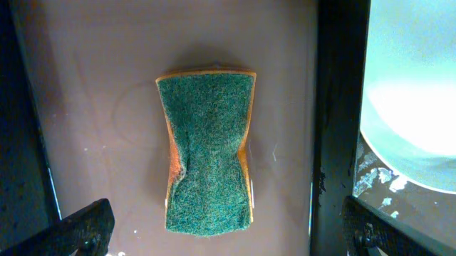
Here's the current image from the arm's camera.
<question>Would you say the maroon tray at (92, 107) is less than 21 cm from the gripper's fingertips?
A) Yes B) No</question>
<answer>A</answer>
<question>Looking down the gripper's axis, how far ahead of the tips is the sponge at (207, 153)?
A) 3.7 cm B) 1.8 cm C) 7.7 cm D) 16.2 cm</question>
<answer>A</answer>
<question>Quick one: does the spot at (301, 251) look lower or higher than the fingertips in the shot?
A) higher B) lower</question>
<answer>B</answer>
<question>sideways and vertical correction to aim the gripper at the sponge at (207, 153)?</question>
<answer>Left 1.1 cm, up 0.4 cm</answer>
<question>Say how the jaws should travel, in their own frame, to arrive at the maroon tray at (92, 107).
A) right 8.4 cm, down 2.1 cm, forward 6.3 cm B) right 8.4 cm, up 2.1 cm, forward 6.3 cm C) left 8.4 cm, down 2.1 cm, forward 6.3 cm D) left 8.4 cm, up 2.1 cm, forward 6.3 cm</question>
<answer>D</answer>
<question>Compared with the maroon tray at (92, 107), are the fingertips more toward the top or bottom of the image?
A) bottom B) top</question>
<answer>A</answer>
